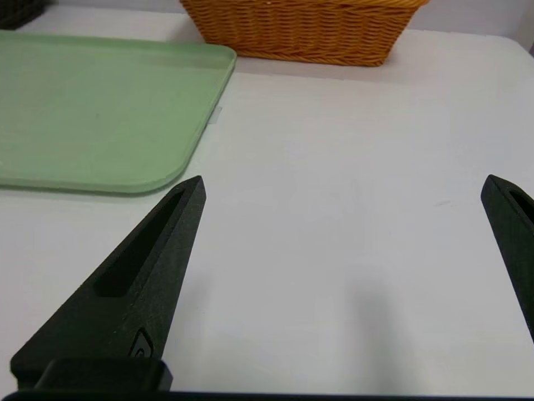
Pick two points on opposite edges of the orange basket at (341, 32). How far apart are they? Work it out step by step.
Real size: about 23.5 cm
Edge pixels: (201, 33), (400, 33)
Size in the image = 400 - 201 = 199 px
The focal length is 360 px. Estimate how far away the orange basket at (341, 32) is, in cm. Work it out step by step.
Distance from the camera = focal length * real size / size in the image = 360 * 23.5 / 199 = 42.5 cm
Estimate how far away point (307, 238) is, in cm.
24.2
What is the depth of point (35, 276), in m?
0.21
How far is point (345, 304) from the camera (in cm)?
20.7
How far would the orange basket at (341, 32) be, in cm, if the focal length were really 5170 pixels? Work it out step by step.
Distance from the camera = focal length * real size / size in the image = 5170 * 23.5 / 199 = 610.5 cm
